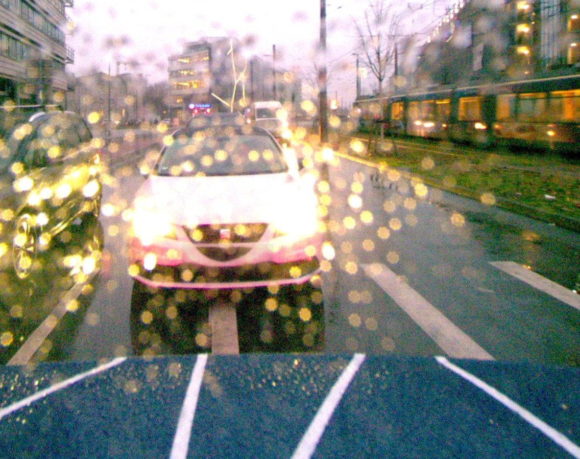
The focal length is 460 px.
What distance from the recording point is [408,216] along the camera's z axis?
808 cm

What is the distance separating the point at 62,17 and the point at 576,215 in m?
45.8

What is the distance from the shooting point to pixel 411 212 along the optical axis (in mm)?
8191

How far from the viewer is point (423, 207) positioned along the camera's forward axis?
8.65 m

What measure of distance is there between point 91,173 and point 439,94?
24832mm

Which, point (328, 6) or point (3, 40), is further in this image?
point (3, 40)

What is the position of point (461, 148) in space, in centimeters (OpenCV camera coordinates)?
(836, -422, 2512)

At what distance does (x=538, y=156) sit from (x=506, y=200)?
529 inches

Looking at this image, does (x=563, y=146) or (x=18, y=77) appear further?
(x=18, y=77)

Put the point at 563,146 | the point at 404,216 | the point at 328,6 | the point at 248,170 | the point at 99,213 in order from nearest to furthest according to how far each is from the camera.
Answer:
the point at 248,170 < the point at 99,213 < the point at 404,216 < the point at 563,146 < the point at 328,6

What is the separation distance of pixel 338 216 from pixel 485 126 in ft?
59.4

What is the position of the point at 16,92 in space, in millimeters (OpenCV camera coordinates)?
(-20143, -9570, 30109)

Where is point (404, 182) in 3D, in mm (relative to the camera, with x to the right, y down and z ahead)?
(2533, -1138, 11481)

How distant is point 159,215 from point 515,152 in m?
21.5

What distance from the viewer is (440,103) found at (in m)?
27.4

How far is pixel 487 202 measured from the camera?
339 inches

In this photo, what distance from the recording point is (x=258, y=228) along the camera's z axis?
155 inches

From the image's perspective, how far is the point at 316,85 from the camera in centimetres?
2707

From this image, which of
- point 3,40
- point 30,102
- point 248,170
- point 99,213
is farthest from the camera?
point 30,102

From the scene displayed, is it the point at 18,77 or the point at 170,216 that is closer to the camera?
the point at 170,216

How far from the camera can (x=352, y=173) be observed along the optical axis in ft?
43.6

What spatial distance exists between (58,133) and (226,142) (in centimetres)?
237

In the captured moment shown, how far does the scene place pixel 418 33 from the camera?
953 inches
